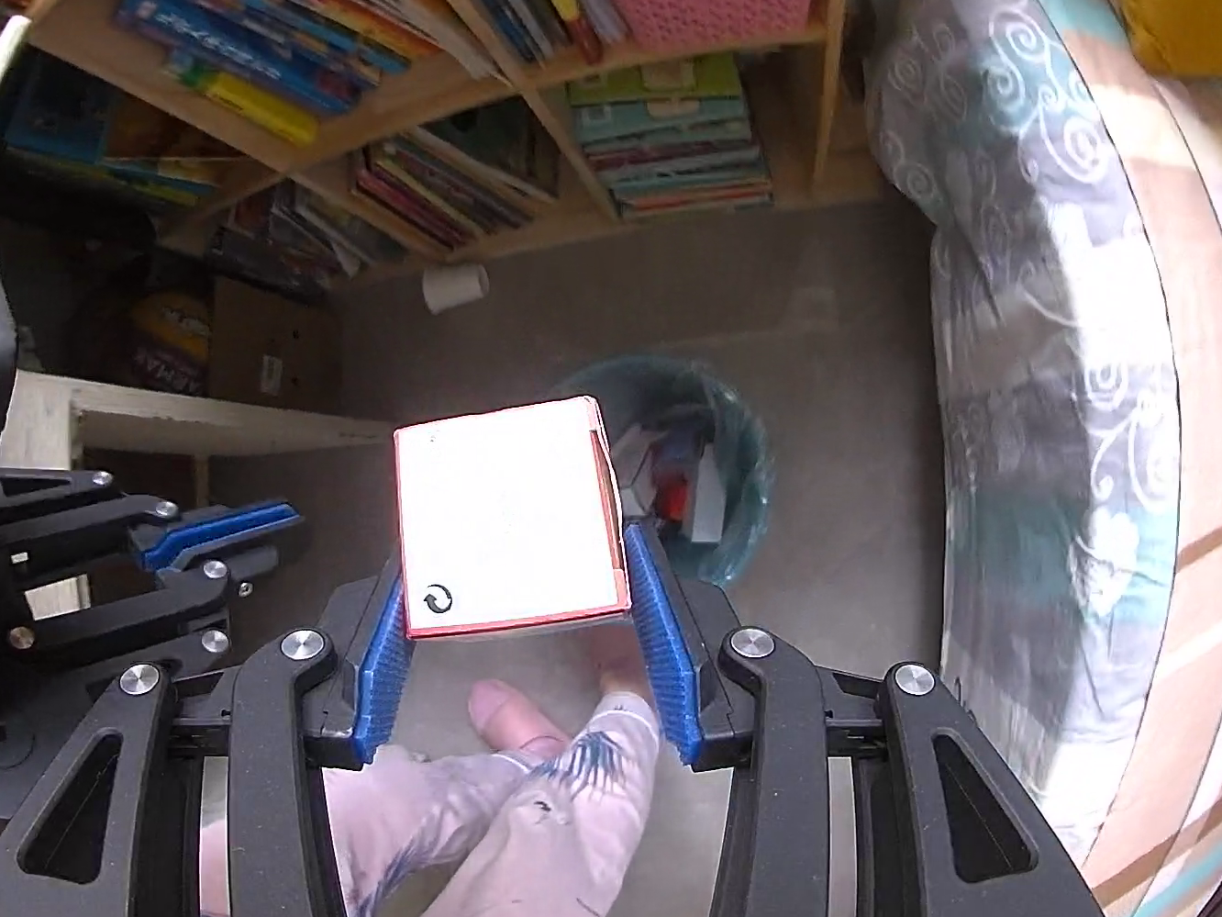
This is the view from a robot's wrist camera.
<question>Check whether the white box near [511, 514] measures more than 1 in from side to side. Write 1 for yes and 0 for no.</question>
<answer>1</answer>
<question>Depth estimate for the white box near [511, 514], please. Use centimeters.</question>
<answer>9.9 cm</answer>
